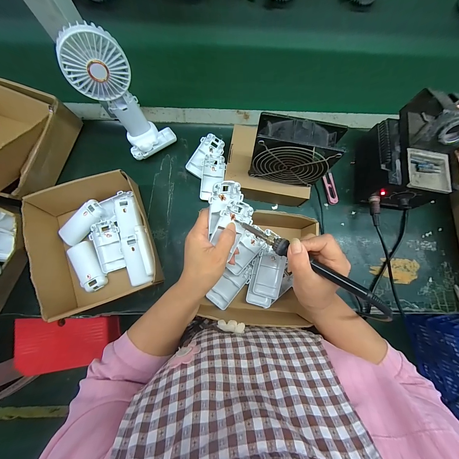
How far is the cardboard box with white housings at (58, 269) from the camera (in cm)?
37.6
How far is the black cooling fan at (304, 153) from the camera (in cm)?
32.4
